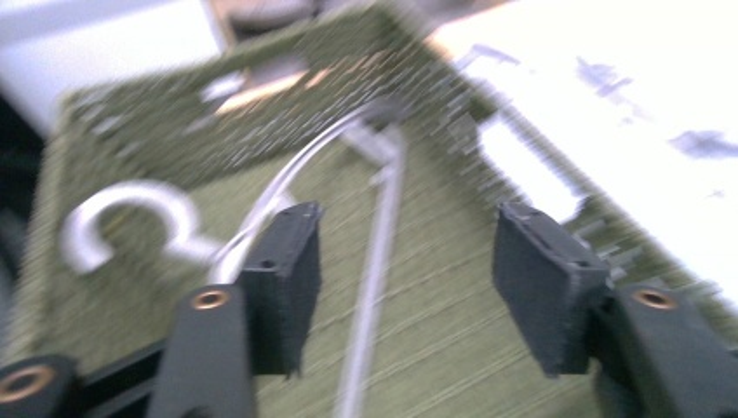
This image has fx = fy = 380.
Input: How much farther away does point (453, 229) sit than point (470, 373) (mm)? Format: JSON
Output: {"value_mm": 64}
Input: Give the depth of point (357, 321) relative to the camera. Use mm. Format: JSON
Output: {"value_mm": 261}
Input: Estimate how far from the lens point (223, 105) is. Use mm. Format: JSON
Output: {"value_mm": 320}
